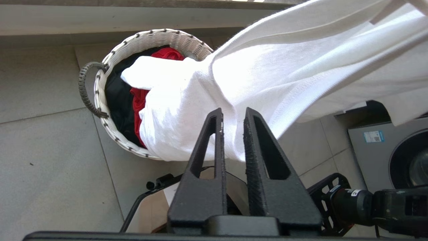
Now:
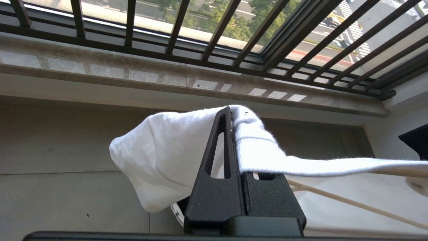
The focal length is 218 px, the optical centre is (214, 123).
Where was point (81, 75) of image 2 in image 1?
out of view
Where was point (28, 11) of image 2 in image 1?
out of view
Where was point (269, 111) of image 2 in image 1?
[211, 19]
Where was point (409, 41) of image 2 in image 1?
out of view
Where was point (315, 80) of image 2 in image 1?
out of view
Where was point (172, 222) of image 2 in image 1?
[129, 154]
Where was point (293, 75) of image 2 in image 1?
out of view
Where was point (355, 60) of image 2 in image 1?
out of view
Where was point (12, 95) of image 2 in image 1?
out of view
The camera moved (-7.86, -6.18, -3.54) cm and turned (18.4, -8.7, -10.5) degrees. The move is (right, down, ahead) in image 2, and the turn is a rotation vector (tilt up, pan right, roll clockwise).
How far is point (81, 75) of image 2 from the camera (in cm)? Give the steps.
Same point in image 1: out of view, so can't triangulate
Depth by eye ≈ 67.0 cm
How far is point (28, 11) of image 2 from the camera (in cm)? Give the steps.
Same point in image 1: out of view, so can't triangulate
Depth by eye ≈ 63.2 cm
